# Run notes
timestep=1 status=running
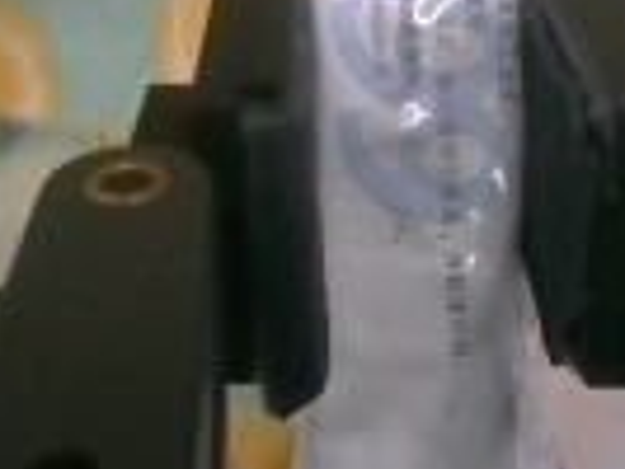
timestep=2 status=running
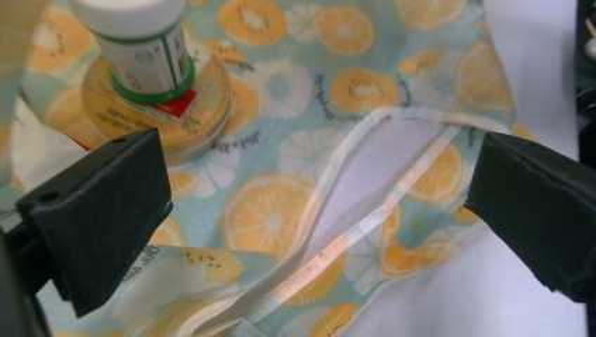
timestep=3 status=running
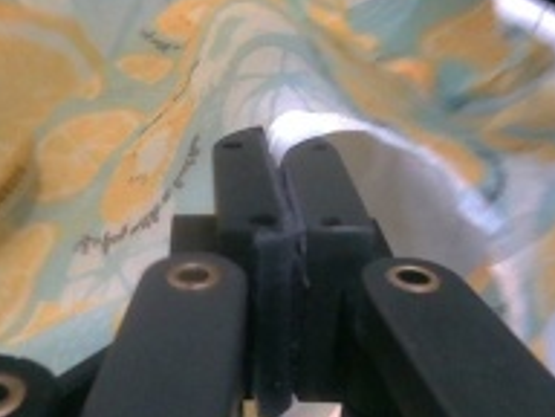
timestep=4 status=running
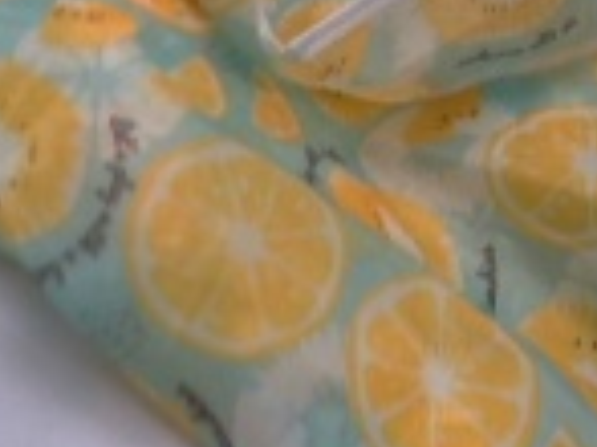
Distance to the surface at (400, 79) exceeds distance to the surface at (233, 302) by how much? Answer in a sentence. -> My estimate is 7.0 cm.
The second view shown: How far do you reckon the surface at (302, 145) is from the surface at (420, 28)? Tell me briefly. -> Straight line: 12.6 cm.
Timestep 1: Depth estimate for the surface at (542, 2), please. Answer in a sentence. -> The surface at (542, 2) sits about 9.2 cm away.
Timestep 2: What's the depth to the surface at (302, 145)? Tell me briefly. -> Looks like 17.5 cm.
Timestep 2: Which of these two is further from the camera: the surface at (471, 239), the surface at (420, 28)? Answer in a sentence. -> The more distant is the surface at (420, 28).
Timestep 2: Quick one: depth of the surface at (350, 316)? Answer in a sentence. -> I'd say 14.2 cm.
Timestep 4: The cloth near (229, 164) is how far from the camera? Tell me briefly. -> Around 21.3 cm.
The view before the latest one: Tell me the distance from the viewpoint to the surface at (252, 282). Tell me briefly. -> Around 8.4 cm.
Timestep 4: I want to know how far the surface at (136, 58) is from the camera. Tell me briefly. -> 21.9 cm or so.
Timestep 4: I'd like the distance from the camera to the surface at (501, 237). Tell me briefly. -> 26.7 cm from the camera.
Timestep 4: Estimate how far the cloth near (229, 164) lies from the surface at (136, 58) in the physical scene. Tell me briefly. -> Roughly 3.6 cm.
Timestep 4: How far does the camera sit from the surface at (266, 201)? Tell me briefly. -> Somewhere near 21.2 cm.
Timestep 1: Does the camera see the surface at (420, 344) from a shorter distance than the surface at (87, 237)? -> Nope
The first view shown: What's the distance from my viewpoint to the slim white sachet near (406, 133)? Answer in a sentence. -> The slim white sachet near (406, 133) sits about 8.7 cm away.
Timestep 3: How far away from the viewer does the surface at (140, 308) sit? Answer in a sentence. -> It's 6.7 cm away.
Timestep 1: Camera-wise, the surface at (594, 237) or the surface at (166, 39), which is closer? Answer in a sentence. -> The surface at (594, 237) is closest.
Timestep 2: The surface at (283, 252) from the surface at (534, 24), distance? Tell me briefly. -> Estimated: 30.3 cm.
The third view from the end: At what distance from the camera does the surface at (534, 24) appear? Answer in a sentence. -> It's 27.0 cm away.
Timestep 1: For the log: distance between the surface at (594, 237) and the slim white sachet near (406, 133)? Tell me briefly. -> Straight line: 1.8 cm.
